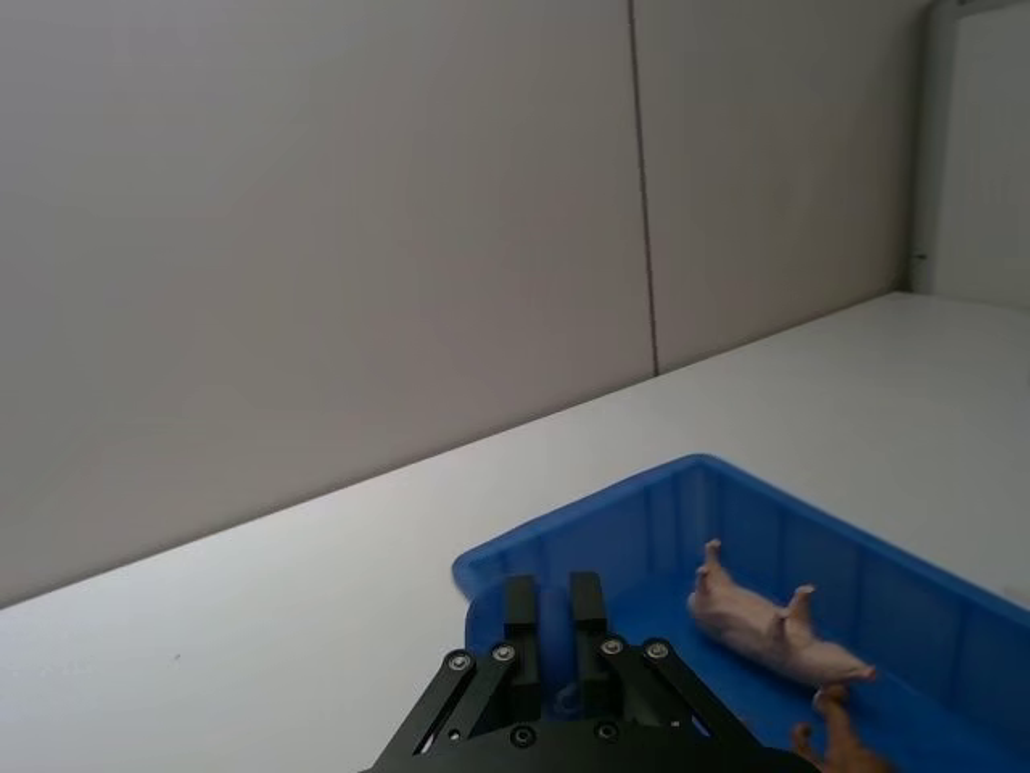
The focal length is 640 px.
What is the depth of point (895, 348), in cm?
70.1
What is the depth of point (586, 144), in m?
0.59
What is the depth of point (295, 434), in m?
0.51
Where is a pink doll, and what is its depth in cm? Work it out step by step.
Location: (765, 630)
Opposite edges: (763, 665), (802, 584)
Size in pixels = sqrt((802 - 763)^2 + (665 - 584)^2) = 90 px
Physical size ≈ 4.6 cm
Distance from the camera = focal length * physical size / size in pixels = 640 * 4.6 / 90 = 32.7 cm
